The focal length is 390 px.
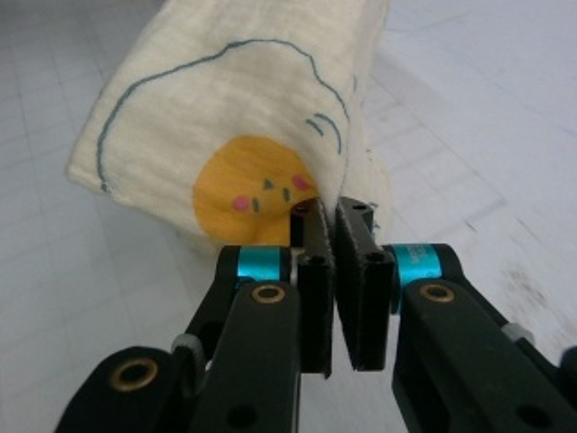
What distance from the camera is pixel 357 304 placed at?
7.9 centimetres

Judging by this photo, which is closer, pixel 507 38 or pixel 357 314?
pixel 357 314

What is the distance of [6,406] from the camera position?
0.133 metres

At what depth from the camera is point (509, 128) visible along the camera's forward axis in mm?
205

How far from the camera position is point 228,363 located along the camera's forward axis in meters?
0.054

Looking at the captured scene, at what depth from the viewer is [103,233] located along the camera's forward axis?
0.174 m

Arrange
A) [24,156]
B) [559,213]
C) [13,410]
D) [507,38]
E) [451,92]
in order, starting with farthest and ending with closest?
[507,38] > [451,92] > [24,156] > [559,213] > [13,410]

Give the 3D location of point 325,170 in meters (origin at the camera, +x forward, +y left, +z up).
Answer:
(0.105, -0.010, 0.012)

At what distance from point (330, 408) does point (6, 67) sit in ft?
0.916

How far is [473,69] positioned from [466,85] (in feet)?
0.057

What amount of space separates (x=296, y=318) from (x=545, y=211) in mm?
161

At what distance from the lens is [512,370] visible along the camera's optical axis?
52mm

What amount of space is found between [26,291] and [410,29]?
265mm

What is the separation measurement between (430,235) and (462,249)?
14 mm

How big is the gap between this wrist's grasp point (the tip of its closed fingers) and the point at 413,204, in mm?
84

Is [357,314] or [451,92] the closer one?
[357,314]

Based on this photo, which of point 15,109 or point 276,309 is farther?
point 15,109

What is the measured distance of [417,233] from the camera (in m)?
0.171

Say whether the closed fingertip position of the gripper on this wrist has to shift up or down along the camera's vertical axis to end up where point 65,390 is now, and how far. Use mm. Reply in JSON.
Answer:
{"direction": "down", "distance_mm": 55}

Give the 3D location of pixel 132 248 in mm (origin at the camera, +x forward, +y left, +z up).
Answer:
(169, 68, -14)

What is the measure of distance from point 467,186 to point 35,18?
31.5 cm

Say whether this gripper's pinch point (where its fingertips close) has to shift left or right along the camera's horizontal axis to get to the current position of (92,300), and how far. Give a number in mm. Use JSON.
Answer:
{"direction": "left", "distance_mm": 86}

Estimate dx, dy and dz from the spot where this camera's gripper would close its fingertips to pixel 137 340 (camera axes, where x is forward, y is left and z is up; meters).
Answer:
(0.034, 0.065, -0.040)

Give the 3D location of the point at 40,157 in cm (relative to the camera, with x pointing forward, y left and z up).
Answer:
(20.2, 12.9, 3.0)

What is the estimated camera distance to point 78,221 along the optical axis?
0.178 metres

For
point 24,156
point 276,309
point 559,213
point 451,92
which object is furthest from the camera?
point 451,92

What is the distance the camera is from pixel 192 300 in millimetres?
155
